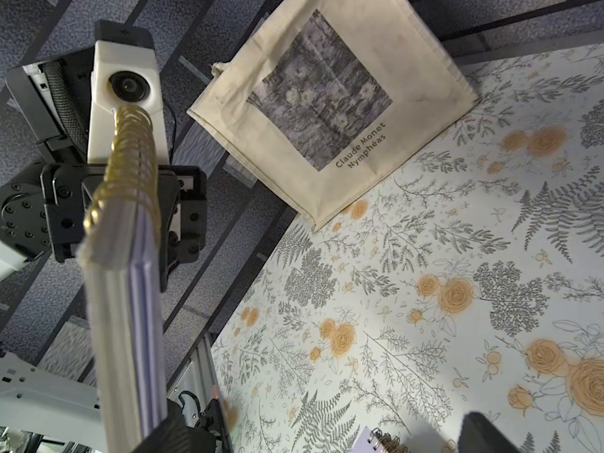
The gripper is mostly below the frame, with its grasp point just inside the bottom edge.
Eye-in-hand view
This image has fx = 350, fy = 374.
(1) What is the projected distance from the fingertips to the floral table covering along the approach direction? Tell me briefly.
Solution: 8.1 inches.
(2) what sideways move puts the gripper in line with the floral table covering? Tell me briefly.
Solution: Looks like 8.6 inches to the right.
